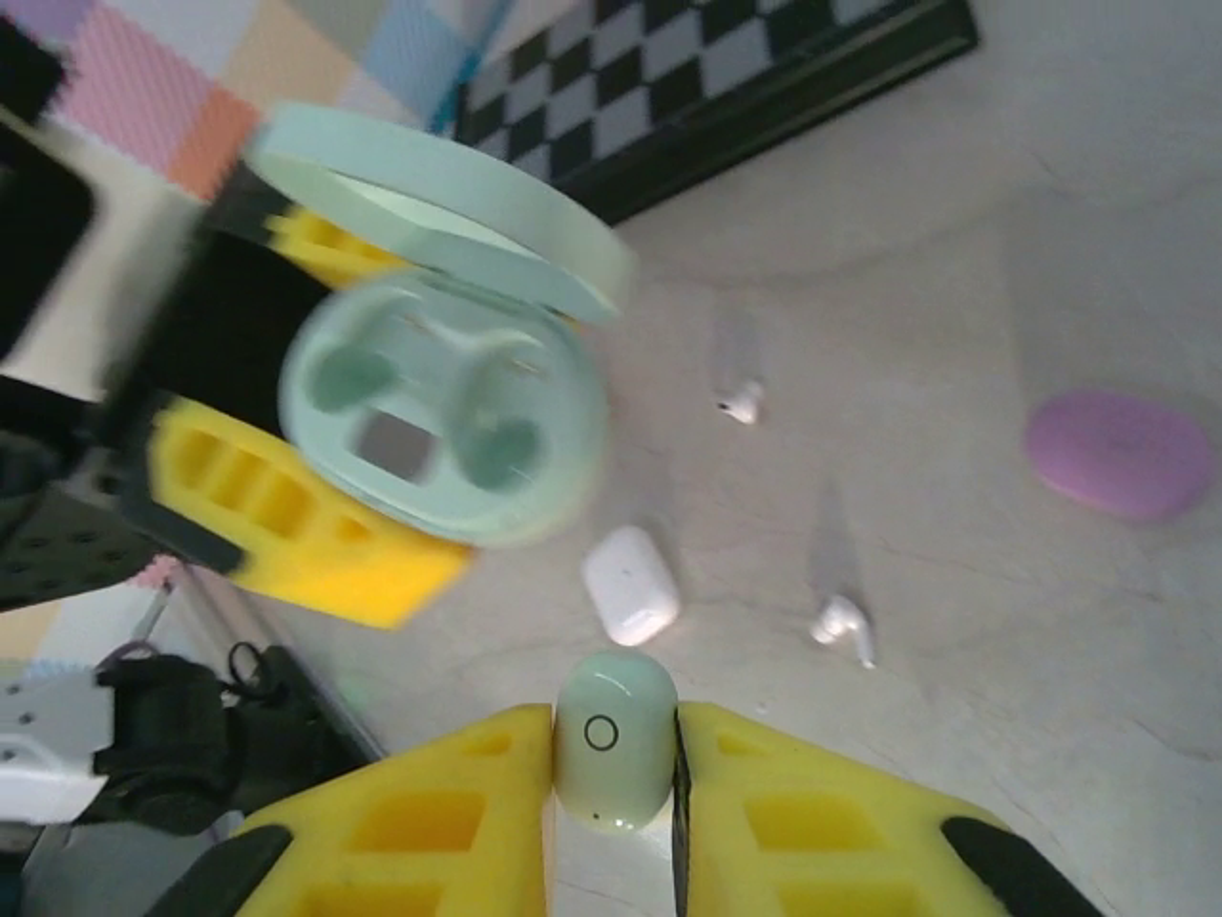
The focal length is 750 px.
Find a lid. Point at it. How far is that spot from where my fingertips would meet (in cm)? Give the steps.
Where the fingertips would meet: pixel (614, 744), depth ≈ 9.3 cm
Lid: pixel (426, 199), depth ≈ 9.5 cm
Ahead = object depth − fingertip depth = 9.5 − 9.3 = 0.2 cm
Right of the fingertips ≈ -2.4 cm
Down from the fingertips ≈ -6.8 cm
Total distance = √(ahead² + right² + down²) = √(0.2² + (-2.4)² + (-6.8)²) = 7.2 cm
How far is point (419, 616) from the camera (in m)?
0.499
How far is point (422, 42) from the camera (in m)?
0.706
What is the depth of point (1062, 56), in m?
0.360
